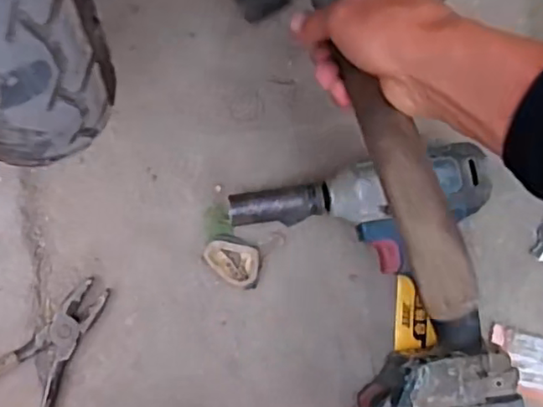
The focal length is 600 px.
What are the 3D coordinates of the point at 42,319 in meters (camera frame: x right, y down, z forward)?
(-0.202, 0.103, 0.508)

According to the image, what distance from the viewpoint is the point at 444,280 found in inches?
13.10

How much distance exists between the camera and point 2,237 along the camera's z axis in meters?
0.51

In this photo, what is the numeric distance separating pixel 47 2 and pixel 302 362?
381mm

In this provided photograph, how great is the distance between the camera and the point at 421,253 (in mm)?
343

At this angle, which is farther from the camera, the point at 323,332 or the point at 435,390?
the point at 323,332

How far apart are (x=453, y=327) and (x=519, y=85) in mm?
242

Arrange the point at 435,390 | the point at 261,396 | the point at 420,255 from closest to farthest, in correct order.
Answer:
the point at 420,255, the point at 435,390, the point at 261,396

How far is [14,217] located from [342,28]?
1.068 feet

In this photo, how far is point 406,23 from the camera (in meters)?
0.34

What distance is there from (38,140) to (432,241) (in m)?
0.21

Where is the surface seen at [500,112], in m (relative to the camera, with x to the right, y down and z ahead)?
(0.110, -0.044, 0.306)

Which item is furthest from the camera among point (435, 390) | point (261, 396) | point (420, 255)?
point (261, 396)

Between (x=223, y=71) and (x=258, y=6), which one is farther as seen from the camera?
(x=223, y=71)

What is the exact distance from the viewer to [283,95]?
0.55 meters

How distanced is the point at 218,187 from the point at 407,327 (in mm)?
203

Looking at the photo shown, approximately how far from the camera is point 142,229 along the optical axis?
523 mm

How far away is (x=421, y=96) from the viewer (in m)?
0.35

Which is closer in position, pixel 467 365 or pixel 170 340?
pixel 467 365

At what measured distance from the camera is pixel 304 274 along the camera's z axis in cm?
52.8

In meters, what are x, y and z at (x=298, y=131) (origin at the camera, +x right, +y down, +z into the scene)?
(0.023, -0.065, 0.547)

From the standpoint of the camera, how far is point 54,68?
237mm

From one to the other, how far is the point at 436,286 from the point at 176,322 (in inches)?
10.04
